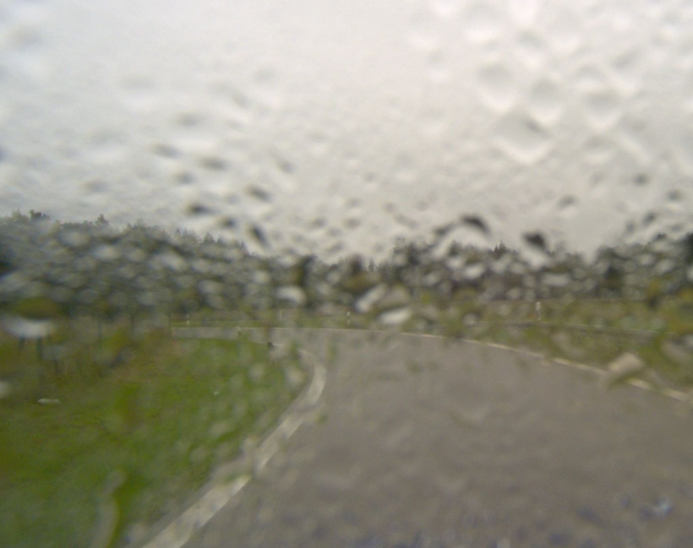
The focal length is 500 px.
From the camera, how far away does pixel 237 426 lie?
7945 millimetres

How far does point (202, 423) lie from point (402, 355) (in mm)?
8004

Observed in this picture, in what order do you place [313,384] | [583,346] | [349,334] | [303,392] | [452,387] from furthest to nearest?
[349,334] → [583,346] → [313,384] → [303,392] → [452,387]

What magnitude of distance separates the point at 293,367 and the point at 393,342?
633cm

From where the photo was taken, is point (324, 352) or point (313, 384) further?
point (324, 352)

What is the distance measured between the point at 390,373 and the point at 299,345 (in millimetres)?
12078

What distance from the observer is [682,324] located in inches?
646

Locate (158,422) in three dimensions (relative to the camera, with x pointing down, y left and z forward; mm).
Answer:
(2396, 2795, 9004)

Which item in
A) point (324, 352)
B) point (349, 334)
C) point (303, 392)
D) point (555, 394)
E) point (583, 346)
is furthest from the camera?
point (349, 334)

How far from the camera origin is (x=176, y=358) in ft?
53.0

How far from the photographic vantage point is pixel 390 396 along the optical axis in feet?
29.9

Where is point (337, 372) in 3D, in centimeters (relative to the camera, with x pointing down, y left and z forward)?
(252, 8, 1318)

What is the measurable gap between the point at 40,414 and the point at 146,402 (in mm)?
1796

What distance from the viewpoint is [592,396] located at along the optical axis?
23.1 ft

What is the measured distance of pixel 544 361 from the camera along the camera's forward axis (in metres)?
11.1

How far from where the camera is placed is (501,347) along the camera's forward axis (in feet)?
48.0

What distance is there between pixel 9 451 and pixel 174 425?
5.81ft

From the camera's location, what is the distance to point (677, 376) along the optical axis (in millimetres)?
7177

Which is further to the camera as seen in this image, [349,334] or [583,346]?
[349,334]

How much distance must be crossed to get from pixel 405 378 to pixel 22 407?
6171 millimetres

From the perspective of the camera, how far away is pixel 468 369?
36.7 ft

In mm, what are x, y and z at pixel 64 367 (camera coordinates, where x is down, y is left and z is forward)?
(1572, 4335, 9714)

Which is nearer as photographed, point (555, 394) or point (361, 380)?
point (555, 394)
